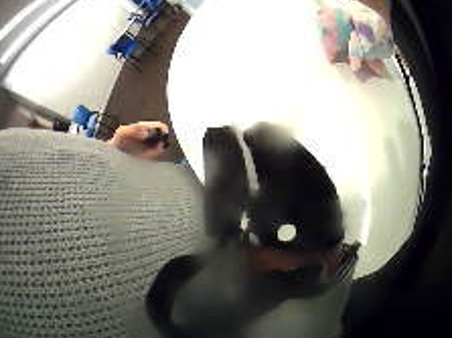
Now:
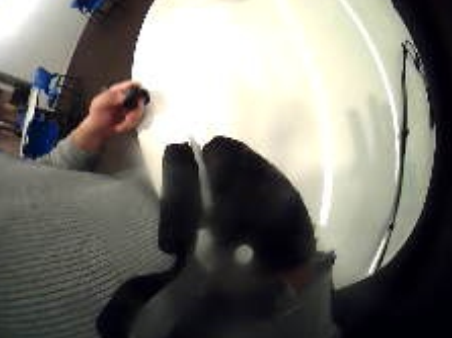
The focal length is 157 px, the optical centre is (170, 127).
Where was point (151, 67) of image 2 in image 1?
[181, 84]
